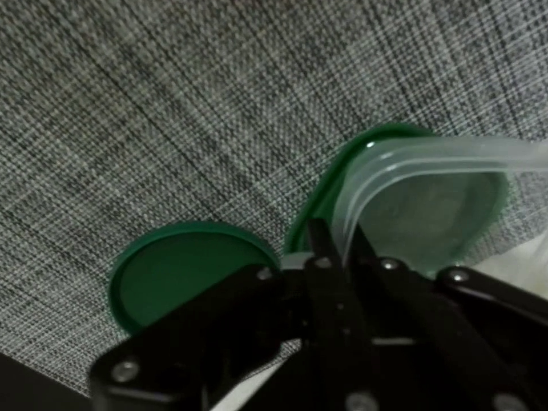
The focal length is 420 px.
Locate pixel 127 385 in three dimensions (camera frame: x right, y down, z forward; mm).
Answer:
(-28, 35, 80)

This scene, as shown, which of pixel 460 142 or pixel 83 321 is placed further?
pixel 83 321

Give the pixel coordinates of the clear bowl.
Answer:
(481, 149)

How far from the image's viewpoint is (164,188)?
0.17 meters

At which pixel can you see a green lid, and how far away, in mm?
(317, 200), 188 mm

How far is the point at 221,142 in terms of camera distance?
16.8 cm

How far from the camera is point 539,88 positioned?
17.8cm

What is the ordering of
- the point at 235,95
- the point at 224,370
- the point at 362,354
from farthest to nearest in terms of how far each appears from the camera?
the point at 235,95, the point at 224,370, the point at 362,354

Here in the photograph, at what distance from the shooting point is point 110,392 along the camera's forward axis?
7.7 centimetres

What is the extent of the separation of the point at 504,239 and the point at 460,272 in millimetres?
118

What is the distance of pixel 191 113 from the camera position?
6.25 inches

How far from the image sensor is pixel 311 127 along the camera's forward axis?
0.17 m

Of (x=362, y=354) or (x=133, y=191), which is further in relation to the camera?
(x=133, y=191)

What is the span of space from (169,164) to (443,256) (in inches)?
5.63

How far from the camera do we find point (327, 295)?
0.346 ft

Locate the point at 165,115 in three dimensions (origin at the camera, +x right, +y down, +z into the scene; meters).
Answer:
(-0.041, -0.034, 0.157)

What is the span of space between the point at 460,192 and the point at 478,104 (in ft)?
0.13

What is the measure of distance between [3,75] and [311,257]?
0.12m

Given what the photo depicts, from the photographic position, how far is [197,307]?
0.10 meters
